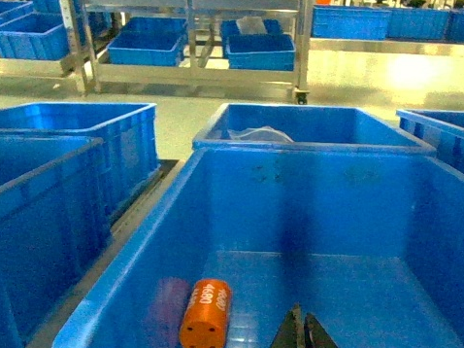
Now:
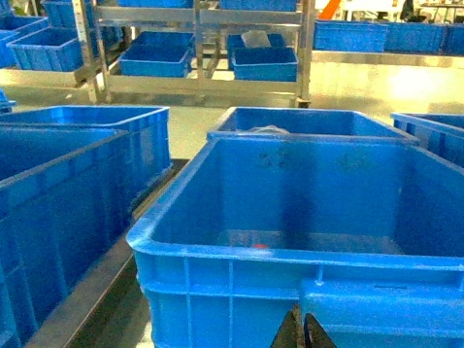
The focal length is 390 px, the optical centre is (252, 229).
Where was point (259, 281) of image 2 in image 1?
out of view
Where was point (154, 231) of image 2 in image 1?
[97, 329]
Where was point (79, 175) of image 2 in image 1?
[36, 201]
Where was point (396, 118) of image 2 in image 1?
[402, 115]
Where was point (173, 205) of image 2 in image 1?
[135, 267]
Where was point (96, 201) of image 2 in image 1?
[61, 227]
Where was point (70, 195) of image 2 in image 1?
[23, 227]
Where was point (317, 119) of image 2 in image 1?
[317, 116]
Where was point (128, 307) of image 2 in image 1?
out of view
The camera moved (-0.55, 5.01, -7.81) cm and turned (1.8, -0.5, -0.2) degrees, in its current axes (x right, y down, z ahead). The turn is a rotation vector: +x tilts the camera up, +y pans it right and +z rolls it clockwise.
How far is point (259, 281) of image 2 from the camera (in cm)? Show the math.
Same point in image 1: out of view, so can't triangulate
Depth: about 23.6 cm
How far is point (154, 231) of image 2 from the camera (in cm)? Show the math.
Same point in image 1: (97, 329)
Lens distortion: small
With the camera's turn undone = (97, 329) rotated by (-1.8, 0.5, 0.2) degrees = (99, 341)
Disparity in y = 341 - 231 = 110 px
Pixels from centre = 341 - 229 = 112 px
Depth = (focal length * move down - pixels from centre * move ahead) / disparity = (390 * 5.01 - 112 * (-7.81)) / 110 = (1953.9 - (-874.72)) / 110 = 2828.62 / 110 = 25.7 cm
